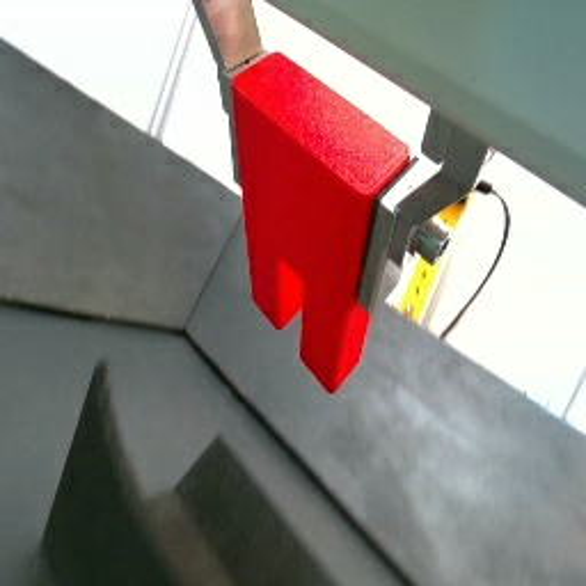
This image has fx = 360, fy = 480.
Which of the two, the spot at pixel (289, 67) or the spot at pixel (131, 349), is further from the camera? -> The spot at pixel (131, 349)
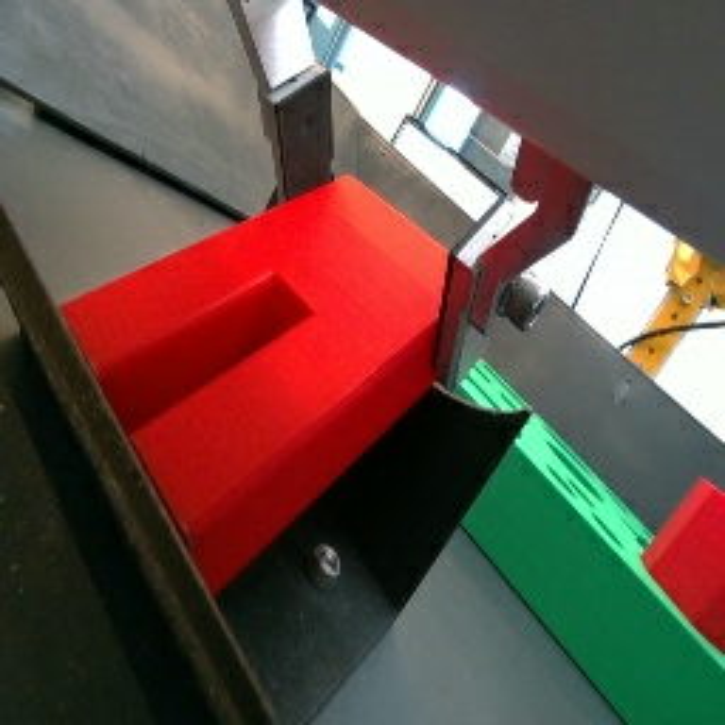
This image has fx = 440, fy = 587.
Which of the two, the spot at pixel (454, 160) or the spot at pixel (511, 508), is further from the camera? -> The spot at pixel (454, 160)
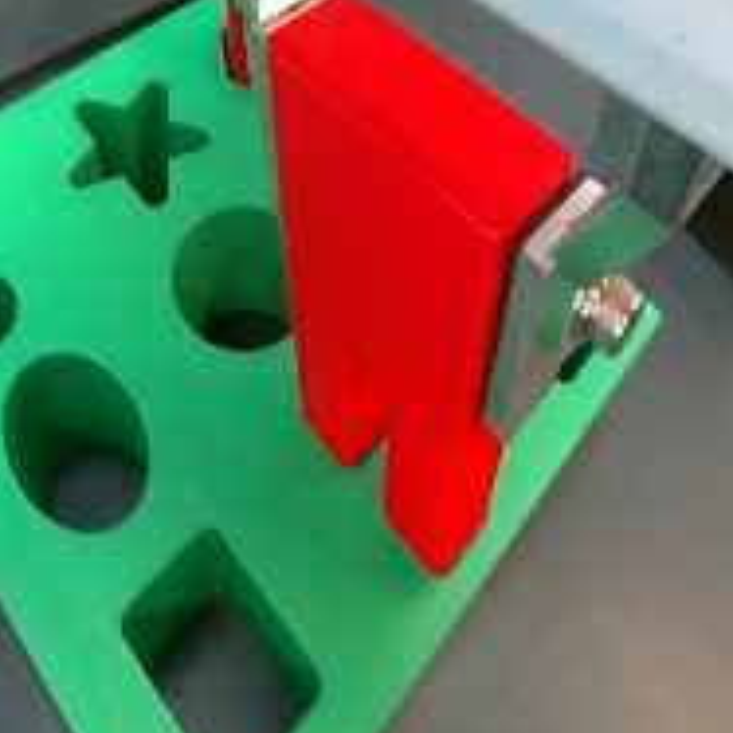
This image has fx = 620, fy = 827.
Which of the two, the spot at pixel (413, 323) or the spot at pixel (319, 327), is further from the camera? -> The spot at pixel (319, 327)
